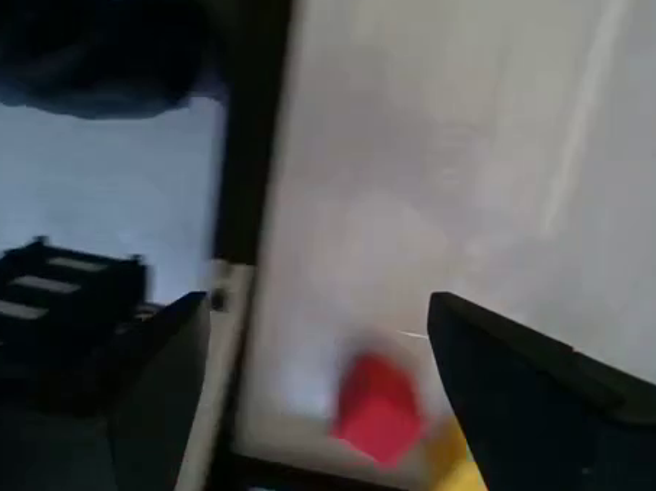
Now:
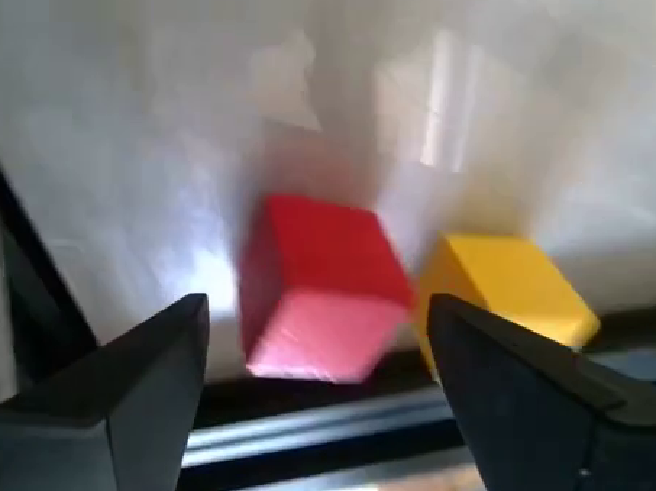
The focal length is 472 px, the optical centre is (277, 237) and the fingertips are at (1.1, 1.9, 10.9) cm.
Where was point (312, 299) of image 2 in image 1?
[379, 402]
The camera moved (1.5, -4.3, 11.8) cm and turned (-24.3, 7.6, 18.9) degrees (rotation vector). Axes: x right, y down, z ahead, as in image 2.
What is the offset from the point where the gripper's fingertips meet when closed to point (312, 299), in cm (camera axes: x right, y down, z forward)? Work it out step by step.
In image 1: (379, 402)
Lens distortion: small
With the camera's turn undone = (379, 402) rotated by (24.3, -7.6, -18.9) degrees = (325, 168)
Shift in y = 168 - 299 = -131 px
Pixels from centre = 168 - 237 = -69 px
Depth = (focal length * move down - pixels from centre * move ahead) / shift = (472 * (-4.3) - (-69) * 11.8) / (-131) = (-2029.6 - (-814.2)) / (-131) = -1215.4 / (-131) = 9.3 cm
Right of the camera = (x - centre x) * depth / focal length = (312 - 277) * 9.3 / 472 = 0.7 cm
Down from the camera = (y - centre y) * depth / focal length = (299 - 237) * 9.3 / 472 = 1.2 cm
Offset = (right, down, depth) - fingertips = (0.7, 1.2, 9.3) - (1.1, 1.9, 10.9) = (-0.4, -0.7, -1.6) cm
Would the fingertips close on that exact spot? maybe
